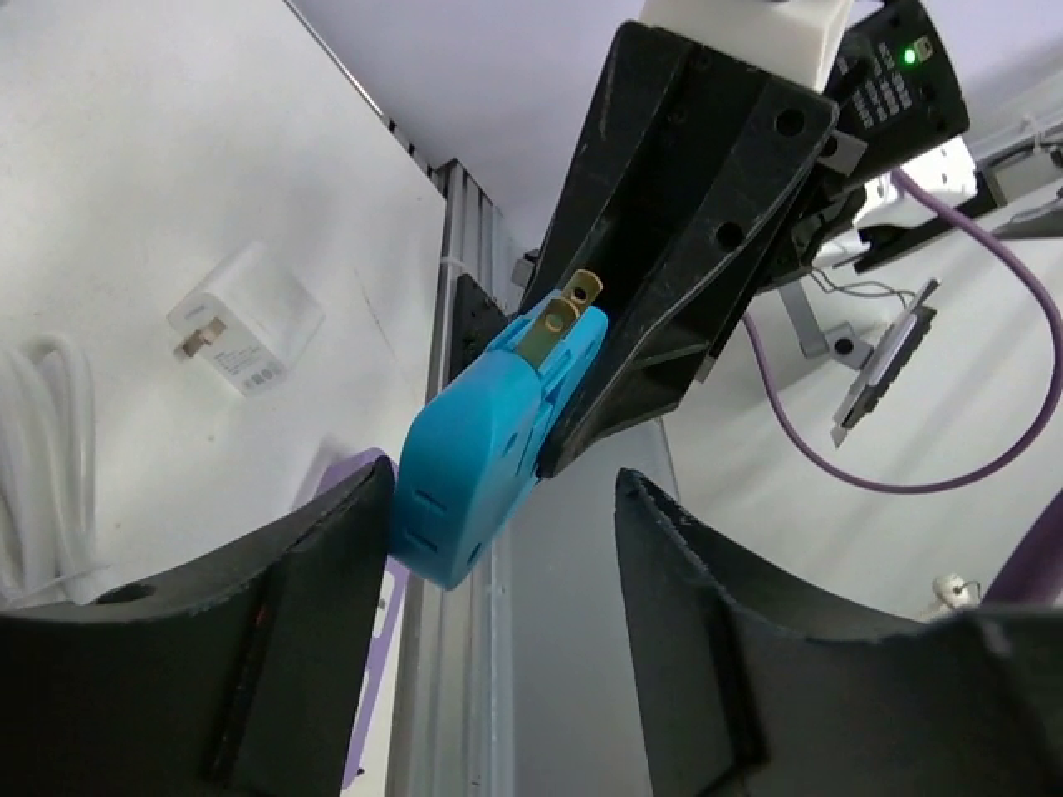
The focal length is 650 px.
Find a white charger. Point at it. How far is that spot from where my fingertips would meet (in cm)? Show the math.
Where the fingertips would meet: at (503, 480), depth ≈ 14.9 cm
White charger: at (249, 319), depth ≈ 29.7 cm
Forward = object depth - fingertip depth = 29.7 - 14.9 = 14.8 cm
Right of the fingertips ≈ -12.2 cm
Down from the fingertips ≈ -5.6 cm
Total distance = √(forward² + right² + down²) = √(14.8² + (-12.2)² + (-5.6)²) = 20.0 cm
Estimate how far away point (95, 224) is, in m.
0.281
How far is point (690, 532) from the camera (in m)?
0.101
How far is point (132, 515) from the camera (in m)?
0.245
